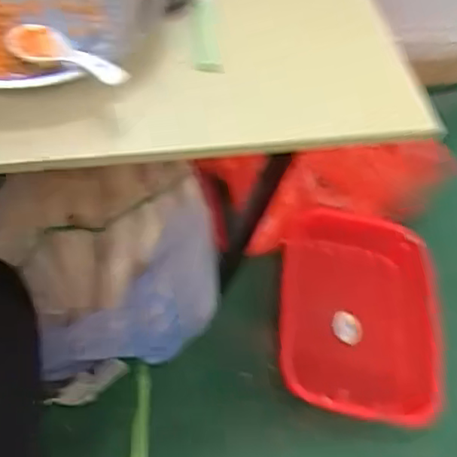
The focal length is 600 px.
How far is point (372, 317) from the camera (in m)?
1.09
